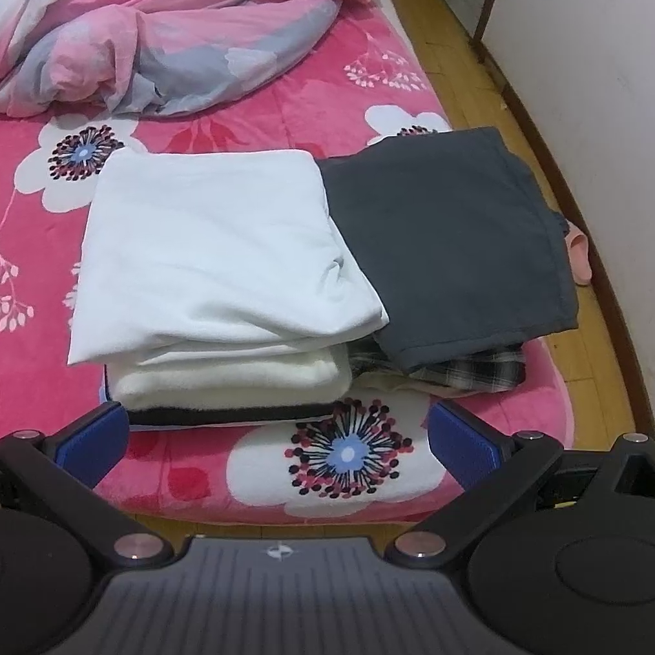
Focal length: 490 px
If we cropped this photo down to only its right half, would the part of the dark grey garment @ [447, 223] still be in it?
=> yes
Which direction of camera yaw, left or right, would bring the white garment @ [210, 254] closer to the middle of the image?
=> left
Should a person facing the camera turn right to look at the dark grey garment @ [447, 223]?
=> no
